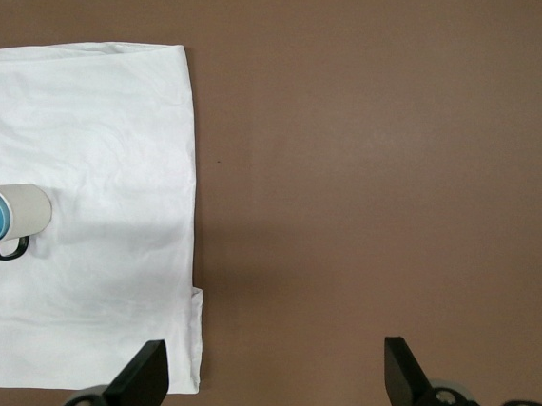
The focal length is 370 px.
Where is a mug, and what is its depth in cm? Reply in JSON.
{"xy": [23, 206], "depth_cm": 56.5}
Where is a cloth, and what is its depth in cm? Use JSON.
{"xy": [94, 124], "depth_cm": 61.8}
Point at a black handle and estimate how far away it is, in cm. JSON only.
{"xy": [23, 244], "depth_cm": 61.4}
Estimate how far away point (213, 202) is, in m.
0.634
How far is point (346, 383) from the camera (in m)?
0.658
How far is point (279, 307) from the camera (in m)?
0.649
